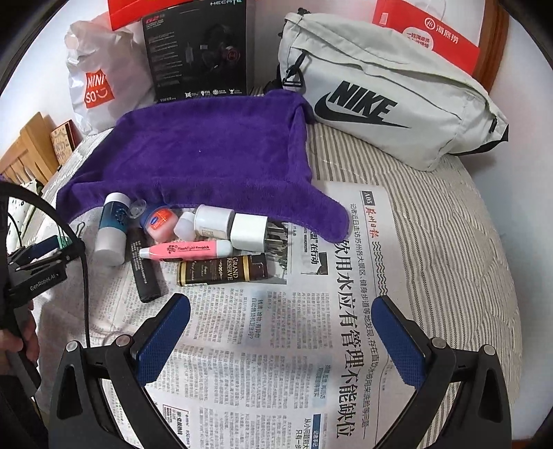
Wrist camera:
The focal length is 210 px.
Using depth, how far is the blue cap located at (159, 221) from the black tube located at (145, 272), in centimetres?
5.2 cm
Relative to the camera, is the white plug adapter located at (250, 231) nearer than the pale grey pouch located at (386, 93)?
yep
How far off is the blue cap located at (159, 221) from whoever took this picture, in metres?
0.182 m
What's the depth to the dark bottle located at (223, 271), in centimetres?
17.0 cm
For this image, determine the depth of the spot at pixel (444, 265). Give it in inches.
7.6 in
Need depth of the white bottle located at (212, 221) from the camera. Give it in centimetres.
17.7 cm
